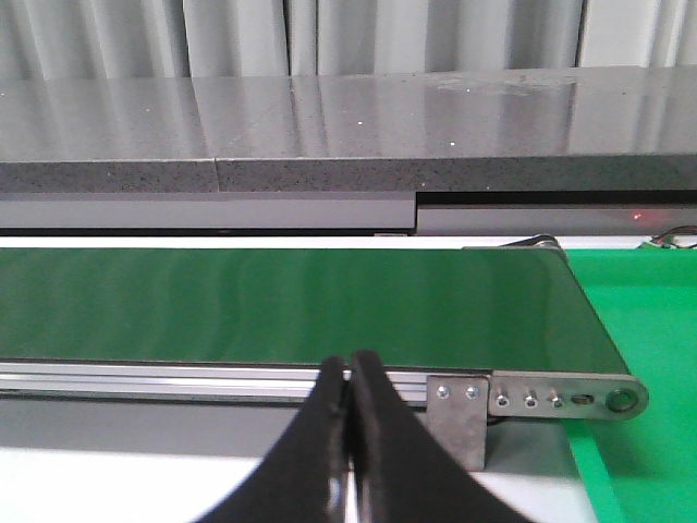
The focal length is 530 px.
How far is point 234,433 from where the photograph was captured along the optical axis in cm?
35.5

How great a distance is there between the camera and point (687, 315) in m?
0.45

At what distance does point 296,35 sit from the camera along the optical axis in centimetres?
120.4

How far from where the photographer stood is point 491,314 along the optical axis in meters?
0.34

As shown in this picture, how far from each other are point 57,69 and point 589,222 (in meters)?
1.20

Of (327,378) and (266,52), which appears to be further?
(266,52)

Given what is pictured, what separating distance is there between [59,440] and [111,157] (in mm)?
353

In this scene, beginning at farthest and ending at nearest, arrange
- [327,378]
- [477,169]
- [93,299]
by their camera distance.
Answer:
[477,169]
[93,299]
[327,378]

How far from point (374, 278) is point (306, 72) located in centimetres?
95.0

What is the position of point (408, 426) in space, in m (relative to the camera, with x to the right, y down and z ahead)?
(0.010, 0.027, 0.083)

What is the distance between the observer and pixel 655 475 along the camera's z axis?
307mm

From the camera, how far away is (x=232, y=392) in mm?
313

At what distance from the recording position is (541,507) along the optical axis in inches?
11.68

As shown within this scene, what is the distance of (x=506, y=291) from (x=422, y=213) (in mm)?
264

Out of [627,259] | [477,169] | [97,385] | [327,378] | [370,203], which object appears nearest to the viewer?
[327,378]

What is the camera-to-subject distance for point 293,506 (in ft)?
0.21

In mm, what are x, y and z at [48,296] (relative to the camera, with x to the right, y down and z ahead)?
(-211, 34, 384)

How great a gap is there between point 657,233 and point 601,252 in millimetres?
151

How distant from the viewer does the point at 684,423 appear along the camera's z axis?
0.34 m

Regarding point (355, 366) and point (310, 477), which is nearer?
point (310, 477)

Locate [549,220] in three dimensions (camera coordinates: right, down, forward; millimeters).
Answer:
(230, -32, 607)

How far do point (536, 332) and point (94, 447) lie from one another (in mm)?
288

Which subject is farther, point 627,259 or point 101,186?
point 101,186
